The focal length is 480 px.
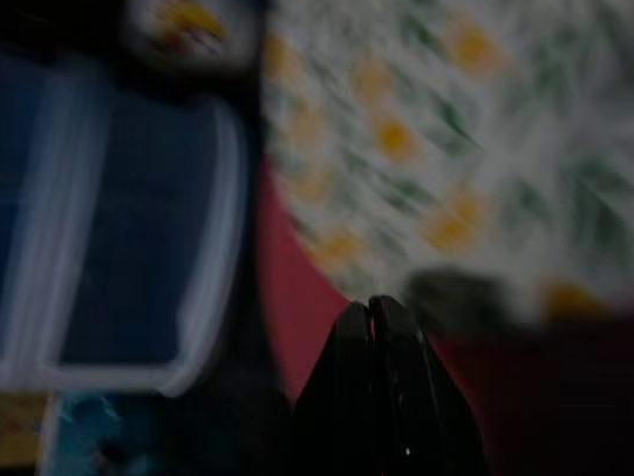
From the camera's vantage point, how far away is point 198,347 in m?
0.348

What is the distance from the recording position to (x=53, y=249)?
295 millimetres

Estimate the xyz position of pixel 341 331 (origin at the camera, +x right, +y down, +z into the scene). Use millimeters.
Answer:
(5, 17, 89)

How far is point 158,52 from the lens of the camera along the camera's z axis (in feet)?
1.213

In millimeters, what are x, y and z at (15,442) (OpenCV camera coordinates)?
(-275, 187, 446)

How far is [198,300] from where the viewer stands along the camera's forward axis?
345 millimetres

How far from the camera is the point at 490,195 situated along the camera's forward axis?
0.112m

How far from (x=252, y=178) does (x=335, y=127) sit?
0.167 m

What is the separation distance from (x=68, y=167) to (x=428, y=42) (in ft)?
0.792

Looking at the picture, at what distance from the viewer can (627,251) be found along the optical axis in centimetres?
8.3

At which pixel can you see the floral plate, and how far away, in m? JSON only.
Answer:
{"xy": [486, 123], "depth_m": 0.115}

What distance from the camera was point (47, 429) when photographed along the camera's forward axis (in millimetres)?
428

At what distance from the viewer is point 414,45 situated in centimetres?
14.2

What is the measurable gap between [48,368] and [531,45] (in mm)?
338

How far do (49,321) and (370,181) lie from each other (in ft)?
0.828

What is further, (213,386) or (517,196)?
(213,386)

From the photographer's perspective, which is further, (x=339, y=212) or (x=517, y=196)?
(x=339, y=212)

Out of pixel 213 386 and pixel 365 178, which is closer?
pixel 365 178
